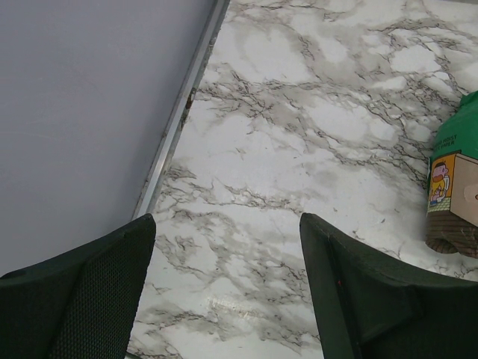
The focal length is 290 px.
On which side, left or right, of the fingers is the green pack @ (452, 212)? right
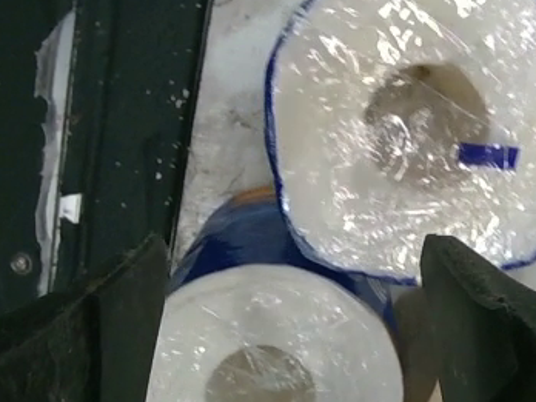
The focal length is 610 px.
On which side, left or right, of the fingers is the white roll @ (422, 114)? right
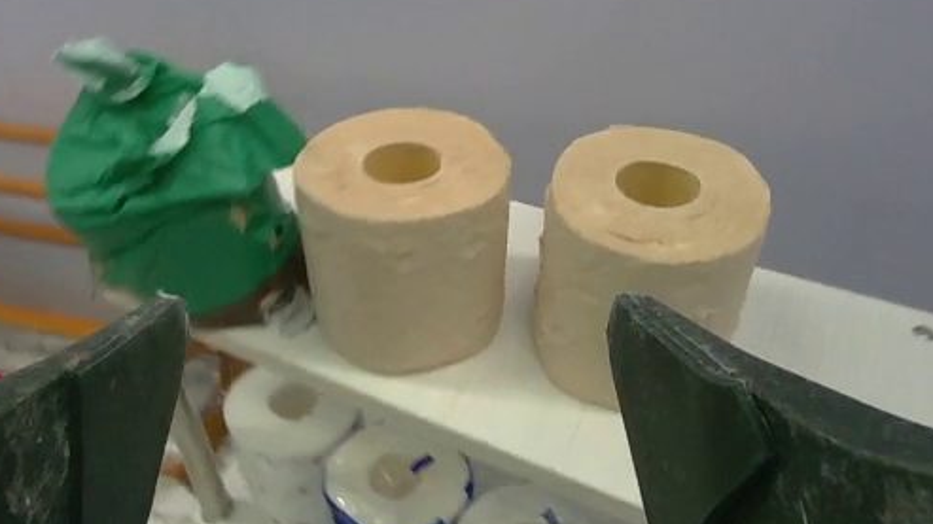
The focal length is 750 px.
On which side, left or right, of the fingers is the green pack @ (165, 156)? left
